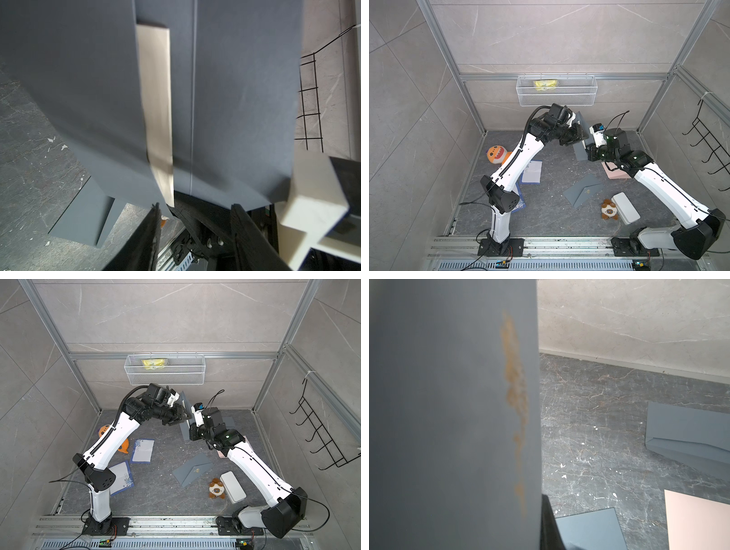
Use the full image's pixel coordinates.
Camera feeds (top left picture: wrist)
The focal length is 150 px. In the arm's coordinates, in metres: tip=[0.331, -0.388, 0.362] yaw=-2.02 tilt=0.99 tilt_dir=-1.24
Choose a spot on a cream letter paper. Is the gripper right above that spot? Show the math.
Cream letter paper: pixel (155, 93)
Where the gripper would land: (79, 174)
Gap right in the picture ≈ -0.041 m (measured in the arm's xy plane; from this camera angle, the point appears right of the landing spot)
Gap up in the picture ≈ 0.059 m
Picture right, in the arm's axes = (cos(yaw), sin(yaw)) = (cos(-2.02), sin(-2.02)) = (-0.434, -0.901)
Picture up, in the arm's axes = (-sin(yaw), cos(yaw)) = (0.901, -0.434)
Move = gap right * picture right + gap up * picture up = -0.041 * (-0.434, -0.901) + 0.059 * (0.901, -0.434) = (0.071, 0.011) m
New position = tip + move = (0.331, -0.388) + (0.071, 0.011) = (0.402, -0.377) m
Distance to move = sqrt(0.071^2 + 0.011^2) = 0.072 m
Lined up (within 0.02 m)? 0.072 >= 0.02, so no
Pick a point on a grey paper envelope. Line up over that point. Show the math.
Grey paper envelope: pixel (237, 93)
Where the gripper would land: (79, 174)
Gap right in the picture ≈ -0.025 m (measured in the arm's xy plane; from this camera angle, the point appears right of the landing spot)
Gap up in the picture ≈ 0.056 m
Picture right, in the arm's axes = (cos(yaw), sin(yaw)) = (cos(-2.02), sin(-2.02)) = (-0.434, -0.901)
Picture up, in the arm's axes = (-sin(yaw), cos(yaw)) = (0.901, -0.434)
Move = gap right * picture right + gap up * picture up = -0.025 * (-0.434, -0.901) + 0.056 * (0.901, -0.434) = (0.061, -0.002) m
New position = tip + move = (0.331, -0.388) + (0.061, -0.002) = (0.392, -0.390) m
Distance to move = sqrt(0.061^2 + (-0.002)^2) = 0.061 m
Lined up already (within 0.02 m)? 0.061 >= 0.02, so no
